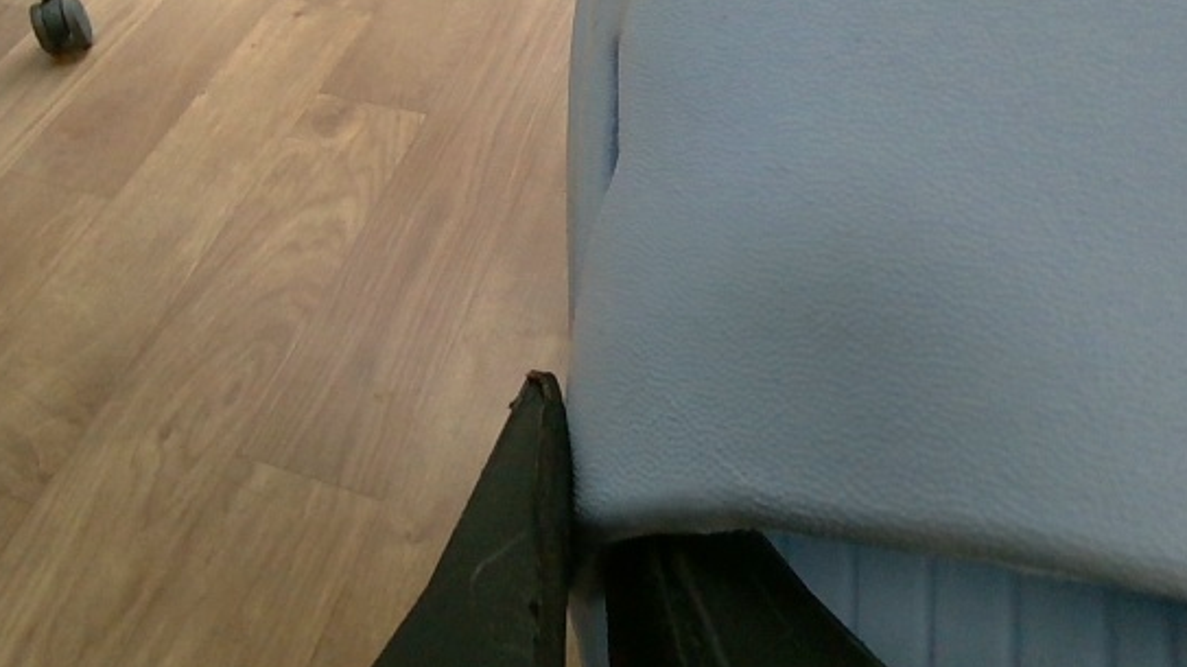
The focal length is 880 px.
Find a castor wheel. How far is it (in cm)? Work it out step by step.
Pixel: (62, 22)
Opposite edges: (36, 36), (86, 15)
Apparent size = √((86 − 36)² + (36 − 15)²) = 54 px
Physical size ≈ 5.1 cm
Depth = focal length × physical size ÷ apparent size = 880 × 5.1 ÷ 54 = 83.1 cm
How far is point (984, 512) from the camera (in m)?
0.062
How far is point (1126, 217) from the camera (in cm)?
7.1
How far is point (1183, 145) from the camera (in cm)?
7.4
